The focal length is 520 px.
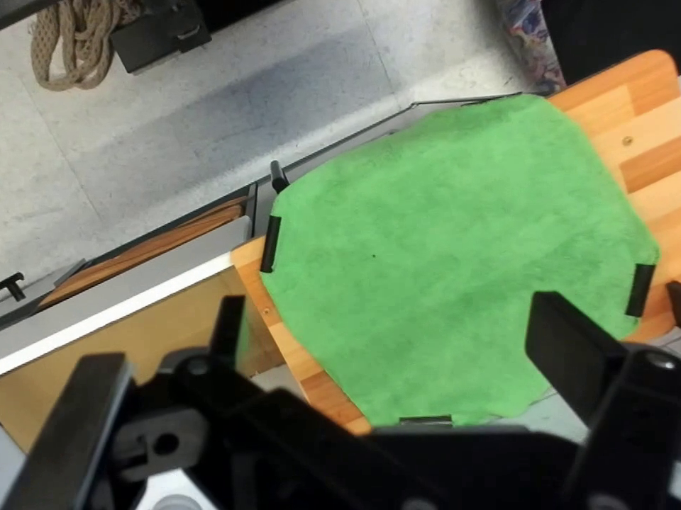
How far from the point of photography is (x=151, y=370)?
1.844 ft

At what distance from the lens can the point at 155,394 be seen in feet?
0.360

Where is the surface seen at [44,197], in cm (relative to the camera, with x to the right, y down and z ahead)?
(-56.0, -11.0, 94.8)

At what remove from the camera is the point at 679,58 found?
2.675 feet

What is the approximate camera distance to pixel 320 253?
0.418 meters

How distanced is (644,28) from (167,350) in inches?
31.68

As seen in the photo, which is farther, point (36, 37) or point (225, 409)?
point (36, 37)

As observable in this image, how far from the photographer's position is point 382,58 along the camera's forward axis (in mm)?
920

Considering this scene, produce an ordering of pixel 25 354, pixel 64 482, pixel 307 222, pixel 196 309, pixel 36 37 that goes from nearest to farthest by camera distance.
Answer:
1. pixel 64 482
2. pixel 307 222
3. pixel 25 354
4. pixel 196 309
5. pixel 36 37

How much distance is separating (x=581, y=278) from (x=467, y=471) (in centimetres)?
40.3

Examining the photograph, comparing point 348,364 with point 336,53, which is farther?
point 336,53

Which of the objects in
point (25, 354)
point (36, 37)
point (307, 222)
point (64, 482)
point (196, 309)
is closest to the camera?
point (64, 482)

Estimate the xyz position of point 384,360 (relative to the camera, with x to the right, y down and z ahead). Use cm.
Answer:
(3.7, 9.1, 44.9)

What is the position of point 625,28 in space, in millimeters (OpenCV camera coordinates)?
(416, -333, 798)

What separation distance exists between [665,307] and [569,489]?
1.538ft

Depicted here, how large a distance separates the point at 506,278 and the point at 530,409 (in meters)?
0.122

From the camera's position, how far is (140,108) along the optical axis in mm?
919

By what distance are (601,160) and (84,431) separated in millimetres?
433

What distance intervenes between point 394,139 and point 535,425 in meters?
0.274

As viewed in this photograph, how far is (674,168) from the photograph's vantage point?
0.442m

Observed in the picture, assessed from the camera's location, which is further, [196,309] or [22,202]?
[22,202]

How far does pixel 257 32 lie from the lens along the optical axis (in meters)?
0.894

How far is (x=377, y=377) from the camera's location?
453mm
